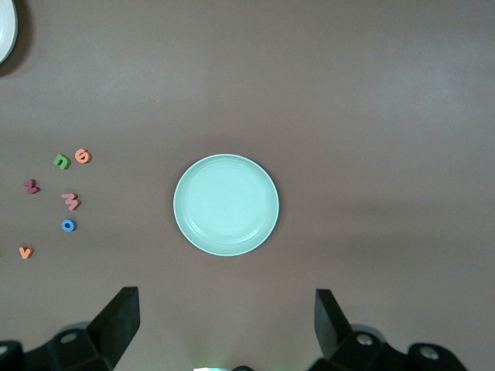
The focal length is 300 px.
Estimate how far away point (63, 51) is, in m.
0.542
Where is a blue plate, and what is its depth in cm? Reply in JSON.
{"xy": [226, 197], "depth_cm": 58.0}
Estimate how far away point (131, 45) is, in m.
0.537
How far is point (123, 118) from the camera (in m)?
0.563
